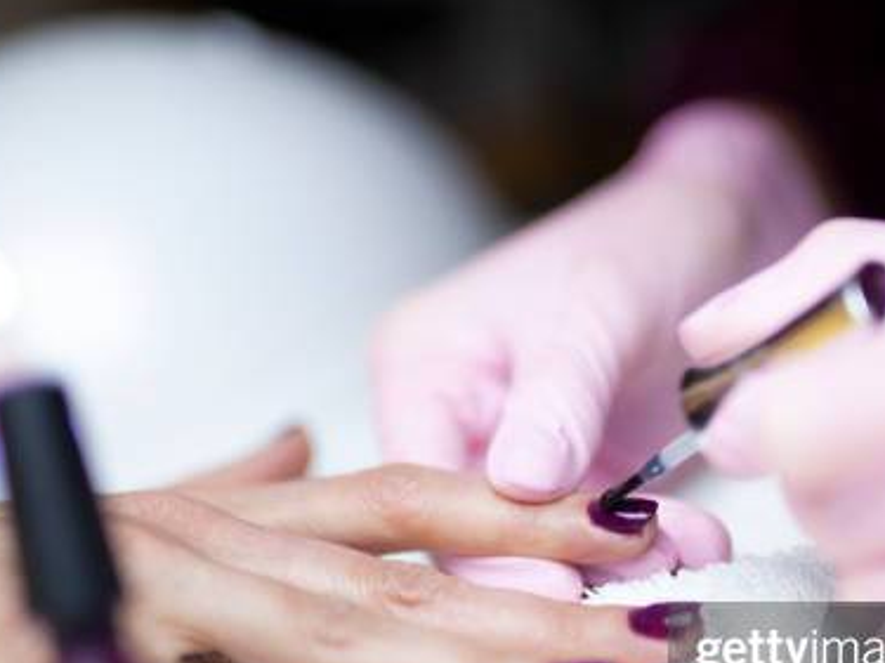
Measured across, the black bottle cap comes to 1.6 centimetres.
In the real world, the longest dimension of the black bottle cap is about 5.2 centimetres.
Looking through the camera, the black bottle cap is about 49.5 centimetres away.
